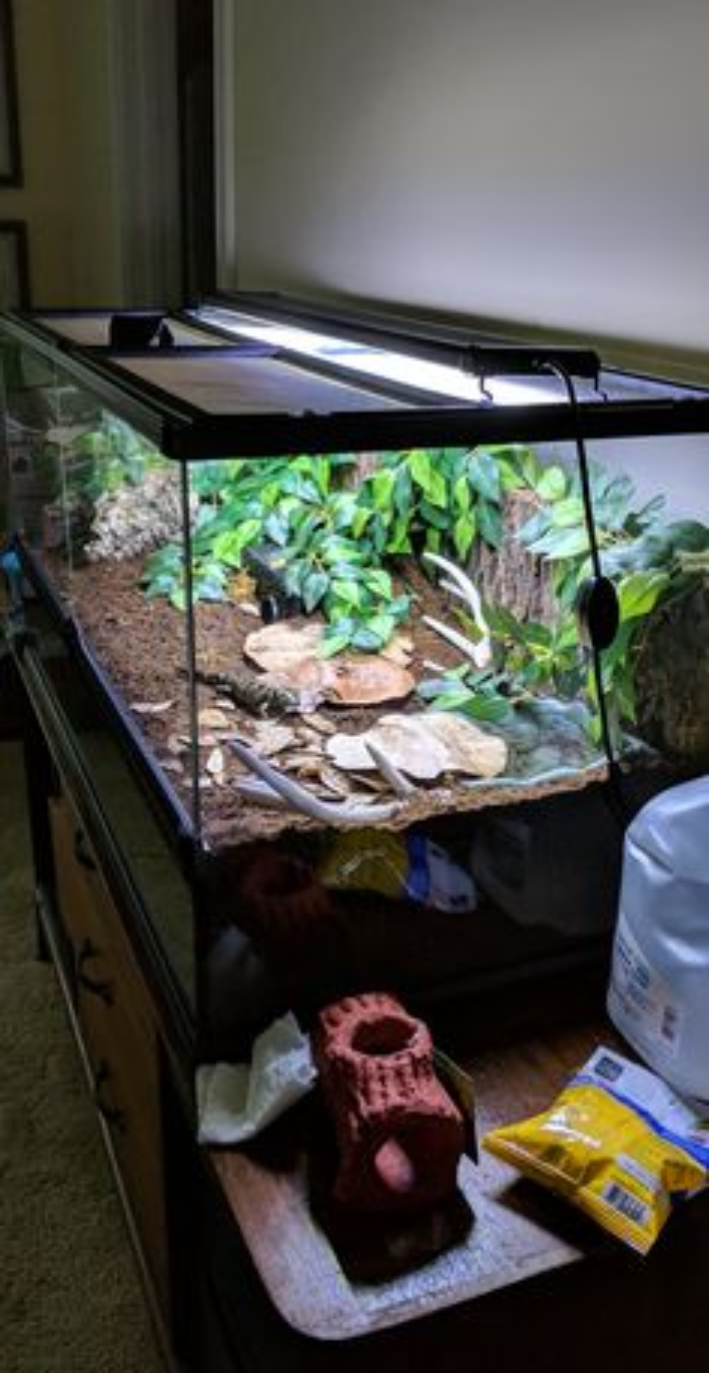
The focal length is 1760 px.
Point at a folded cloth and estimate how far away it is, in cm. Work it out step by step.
Pixel: (253, 1086)
Edge pixels: (199, 1137), (307, 1038)
Size in pixels = √((307 - 199)² + (1137 - 1038)²) = 147 px
Actual size ≈ 9.3 cm
Distance = focal length × actual size / size in pixels = 1760 × 9.3 / 147 = 111.3 cm
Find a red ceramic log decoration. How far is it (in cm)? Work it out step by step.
Pixel: (386, 1107)
Edge pixels: (359, 998), (413, 1209)
Size in pixels = √((413 - 359)² + (1209 - 998)²) = 218 px
Actual size ≈ 13.1 cm
Distance = focal length × actual size / size in pixels = 1760 × 13.1 / 218 = 105.8 cm
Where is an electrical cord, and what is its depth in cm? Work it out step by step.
Pixel: (593, 602)
Edge pixels: (557, 362), (623, 824)
Size in pixels = √((623 - 557)² + (824 - 362)²) = 467 px
Actual size ≈ 31.6 cm
Distance = focal length × actual size / size in pixels = 1760 × 31.6 / 467 = 119.1 cm
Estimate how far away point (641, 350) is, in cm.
137.5
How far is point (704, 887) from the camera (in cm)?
111.5
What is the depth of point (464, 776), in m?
1.225
